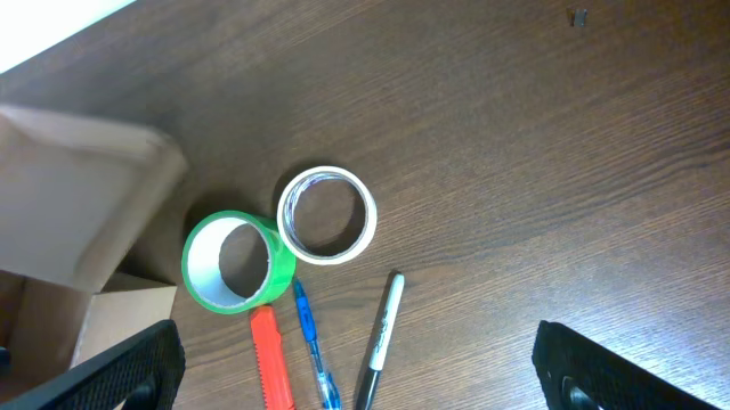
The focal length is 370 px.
The lateral shift required before the jaws line up with the blue pen is 3.4 cm to the left.
The lateral shift required before the jaws line up with the green tape roll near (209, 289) is 14.1 cm to the left.
Ignoring sideways offset, the green tape roll is ahead of the fingertips along the gripper's axis by 20.2 cm.
For pointing at the blue pen, the required shift in the wrist image is down.
